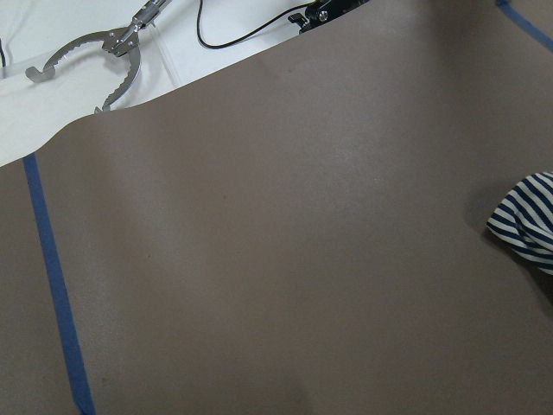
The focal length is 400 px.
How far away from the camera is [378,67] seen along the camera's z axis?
1.043 feet

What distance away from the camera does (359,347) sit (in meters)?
0.220

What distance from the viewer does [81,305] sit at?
0.819 feet

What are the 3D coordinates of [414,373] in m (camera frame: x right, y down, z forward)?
(0.072, 0.086, 0.211)

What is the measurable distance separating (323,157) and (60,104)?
1.225 ft

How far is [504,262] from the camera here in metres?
0.232

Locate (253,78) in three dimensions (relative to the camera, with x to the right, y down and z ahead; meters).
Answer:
(-0.019, -0.107, 0.327)

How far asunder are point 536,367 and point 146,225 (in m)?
0.242

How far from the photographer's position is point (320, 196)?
0.269 meters

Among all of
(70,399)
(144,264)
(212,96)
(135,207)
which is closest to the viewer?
(70,399)

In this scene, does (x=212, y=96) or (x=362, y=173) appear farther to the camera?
(x=212, y=96)

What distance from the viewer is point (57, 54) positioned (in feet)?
1.684

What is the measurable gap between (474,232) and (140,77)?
422 millimetres

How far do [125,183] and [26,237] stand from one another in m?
0.076

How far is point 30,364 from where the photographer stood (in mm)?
236

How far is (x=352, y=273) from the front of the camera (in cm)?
24.1

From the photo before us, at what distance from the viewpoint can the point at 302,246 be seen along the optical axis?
0.830 ft

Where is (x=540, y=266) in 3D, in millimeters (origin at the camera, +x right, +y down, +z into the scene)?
(148, 32, 225)

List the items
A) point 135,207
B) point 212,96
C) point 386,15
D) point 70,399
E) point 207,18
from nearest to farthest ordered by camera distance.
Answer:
1. point 70,399
2. point 135,207
3. point 212,96
4. point 386,15
5. point 207,18

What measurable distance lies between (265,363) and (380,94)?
209 millimetres

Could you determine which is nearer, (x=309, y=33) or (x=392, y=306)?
(x=392, y=306)

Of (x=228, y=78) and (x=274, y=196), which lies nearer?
(x=274, y=196)

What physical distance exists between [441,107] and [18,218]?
315 millimetres
